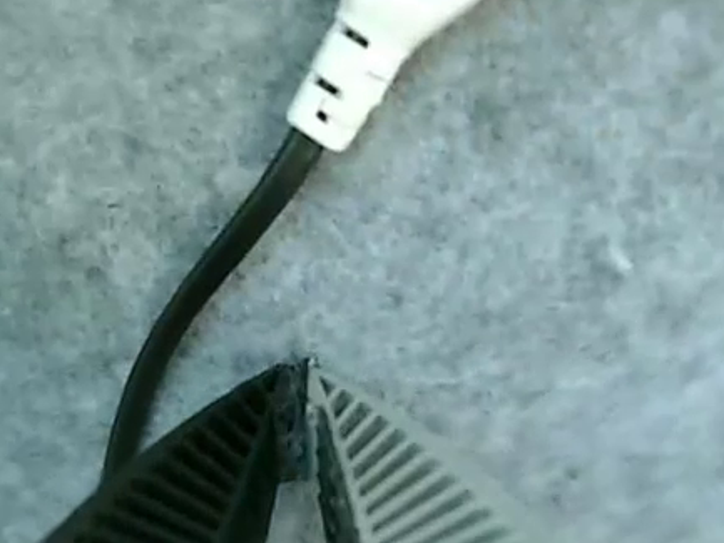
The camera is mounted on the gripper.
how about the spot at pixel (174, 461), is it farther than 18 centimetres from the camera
no
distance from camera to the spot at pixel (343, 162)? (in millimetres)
~126 millimetres
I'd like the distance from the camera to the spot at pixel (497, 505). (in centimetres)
~9.4 centimetres
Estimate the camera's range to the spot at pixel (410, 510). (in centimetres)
~9.4 centimetres
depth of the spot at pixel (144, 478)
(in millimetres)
~96 millimetres
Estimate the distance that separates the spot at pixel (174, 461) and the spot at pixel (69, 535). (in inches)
~0.6 inches
